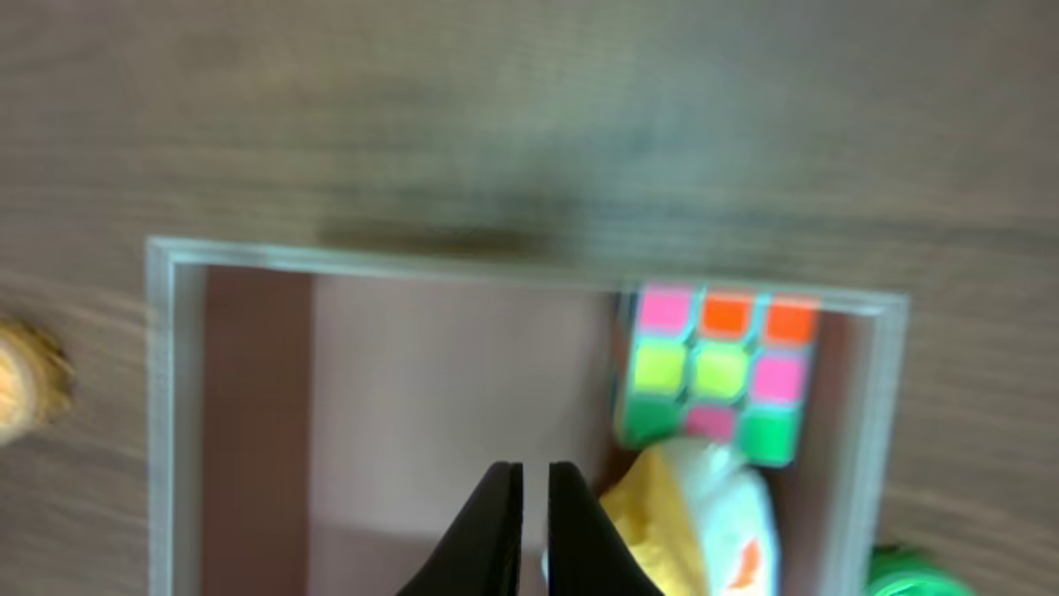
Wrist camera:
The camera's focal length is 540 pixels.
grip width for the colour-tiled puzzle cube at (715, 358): 5.7 cm.
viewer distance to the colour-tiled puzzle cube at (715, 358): 16.6 cm.
